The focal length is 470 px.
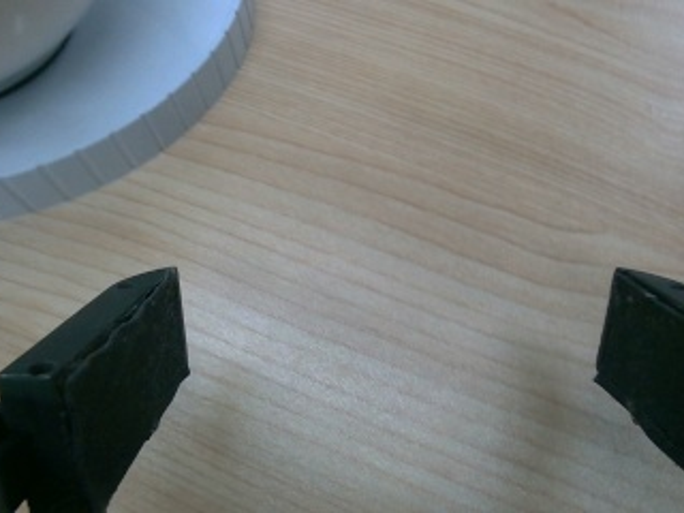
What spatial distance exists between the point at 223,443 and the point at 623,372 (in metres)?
0.084

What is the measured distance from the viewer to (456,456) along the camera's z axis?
0.103 meters

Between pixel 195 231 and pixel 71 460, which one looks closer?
pixel 71 460

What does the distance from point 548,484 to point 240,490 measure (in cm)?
6.7

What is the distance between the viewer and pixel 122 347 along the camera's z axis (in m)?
0.070

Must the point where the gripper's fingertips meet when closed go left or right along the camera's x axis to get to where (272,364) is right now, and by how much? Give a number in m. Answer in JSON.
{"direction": "left", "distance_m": 0.028}

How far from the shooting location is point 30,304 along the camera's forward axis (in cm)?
12.0

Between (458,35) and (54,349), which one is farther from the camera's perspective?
(458,35)

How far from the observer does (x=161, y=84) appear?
0.137 m

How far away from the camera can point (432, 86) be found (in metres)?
0.154

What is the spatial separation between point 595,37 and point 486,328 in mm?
121

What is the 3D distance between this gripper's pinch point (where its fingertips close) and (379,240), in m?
0.020

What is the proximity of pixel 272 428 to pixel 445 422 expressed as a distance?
1.57 inches

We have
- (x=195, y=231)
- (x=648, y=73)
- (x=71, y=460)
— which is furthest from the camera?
(x=648, y=73)

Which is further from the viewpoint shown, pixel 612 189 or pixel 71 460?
pixel 612 189

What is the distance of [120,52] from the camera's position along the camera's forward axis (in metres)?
0.144

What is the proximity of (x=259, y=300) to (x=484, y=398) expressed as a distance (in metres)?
0.060

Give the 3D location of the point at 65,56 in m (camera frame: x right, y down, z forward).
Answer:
(-0.085, -0.062, 0.143)

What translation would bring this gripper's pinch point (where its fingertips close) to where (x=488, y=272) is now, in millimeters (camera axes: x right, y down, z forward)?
(28, -4, 11)

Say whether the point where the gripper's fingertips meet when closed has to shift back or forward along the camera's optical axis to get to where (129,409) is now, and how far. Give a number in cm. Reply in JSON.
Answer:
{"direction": "back", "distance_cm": 4.0}

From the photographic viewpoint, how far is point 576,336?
0.378ft

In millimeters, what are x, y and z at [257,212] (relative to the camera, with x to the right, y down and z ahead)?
(-24, -12, 132)

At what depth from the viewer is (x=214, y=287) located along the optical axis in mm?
122

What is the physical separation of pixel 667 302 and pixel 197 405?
9.7 cm

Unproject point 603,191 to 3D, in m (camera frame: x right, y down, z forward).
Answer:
(0.077, -0.019, 0.135)

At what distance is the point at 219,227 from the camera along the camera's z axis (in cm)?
13.0

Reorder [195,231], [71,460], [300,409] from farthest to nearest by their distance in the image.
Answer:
1. [195,231]
2. [300,409]
3. [71,460]
